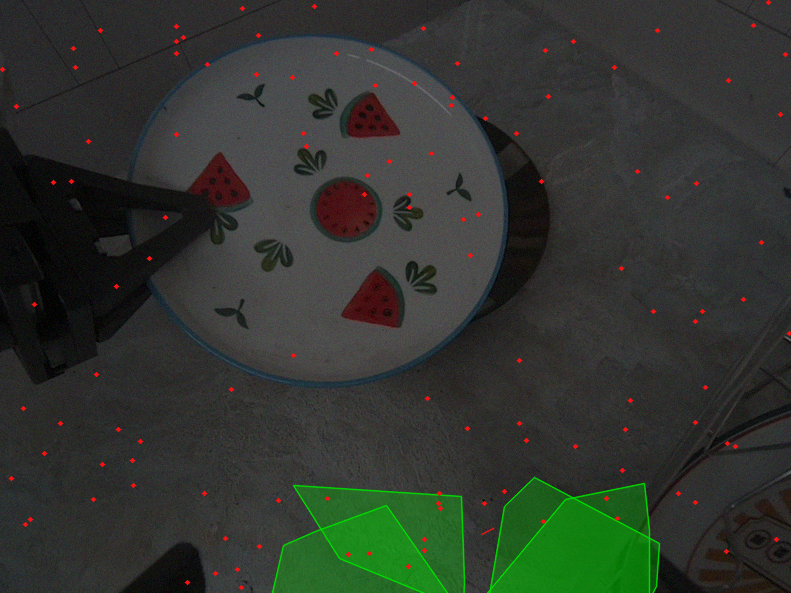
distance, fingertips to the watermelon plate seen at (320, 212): 20.0 cm
